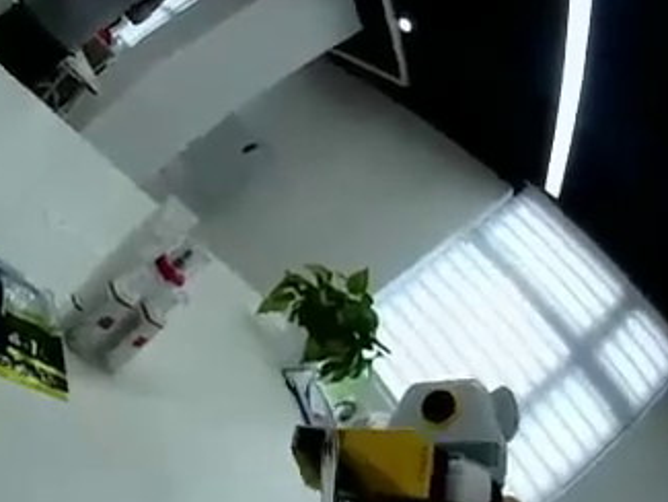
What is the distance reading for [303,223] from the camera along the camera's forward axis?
10.423 feet

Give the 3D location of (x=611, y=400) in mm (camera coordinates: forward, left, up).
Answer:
(2230, -1778, -847)

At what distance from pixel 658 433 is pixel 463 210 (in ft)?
6.679

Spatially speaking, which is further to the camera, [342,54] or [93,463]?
[342,54]

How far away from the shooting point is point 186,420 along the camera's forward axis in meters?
0.497

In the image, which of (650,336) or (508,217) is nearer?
(650,336)

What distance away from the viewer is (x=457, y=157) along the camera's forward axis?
320.3cm

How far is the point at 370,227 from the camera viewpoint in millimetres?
3061

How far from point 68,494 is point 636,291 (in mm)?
3227

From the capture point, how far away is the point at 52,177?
25.56 inches

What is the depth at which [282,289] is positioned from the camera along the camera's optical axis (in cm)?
141.0

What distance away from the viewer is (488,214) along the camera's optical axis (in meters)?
2.957

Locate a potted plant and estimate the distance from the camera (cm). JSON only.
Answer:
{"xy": [329, 317], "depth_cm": 122.6}

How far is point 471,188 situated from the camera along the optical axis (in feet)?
10.046

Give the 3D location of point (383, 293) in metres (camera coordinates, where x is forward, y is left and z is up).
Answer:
(2.847, -0.325, -0.274)

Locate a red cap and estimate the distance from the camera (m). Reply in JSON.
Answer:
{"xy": [171, 268], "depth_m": 0.443}

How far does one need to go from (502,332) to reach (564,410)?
644 millimetres

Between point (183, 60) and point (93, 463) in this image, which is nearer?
point (93, 463)

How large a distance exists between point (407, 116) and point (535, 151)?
107.0 cm
